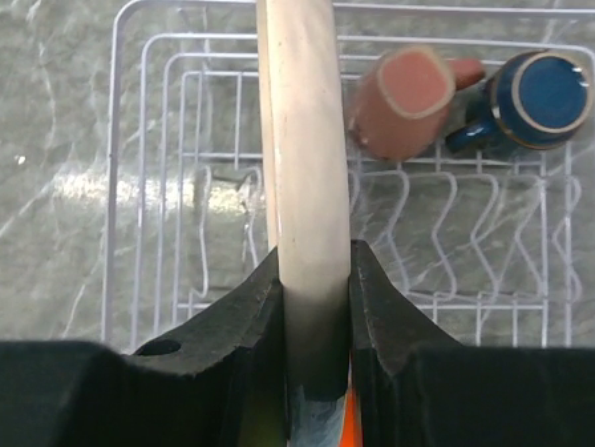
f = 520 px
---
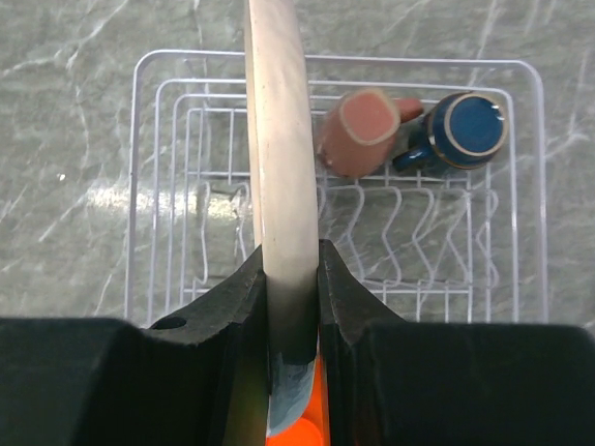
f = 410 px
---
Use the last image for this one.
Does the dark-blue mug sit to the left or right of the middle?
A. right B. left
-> A. right
